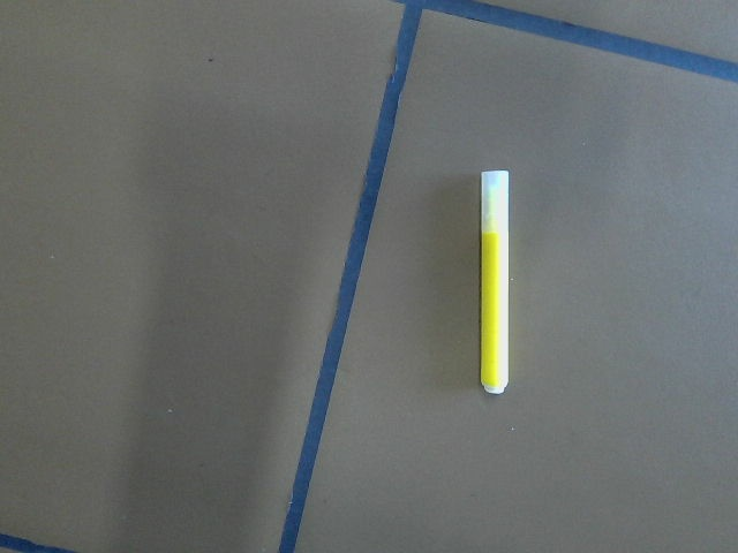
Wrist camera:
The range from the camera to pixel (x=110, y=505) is 351 mm.
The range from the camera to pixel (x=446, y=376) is 333 mm.
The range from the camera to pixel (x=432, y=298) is 328 mm.
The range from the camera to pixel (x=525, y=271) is 323 mm.
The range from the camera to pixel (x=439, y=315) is 328 mm.
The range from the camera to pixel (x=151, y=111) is 320 mm.
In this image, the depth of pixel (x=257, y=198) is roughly 324 mm.
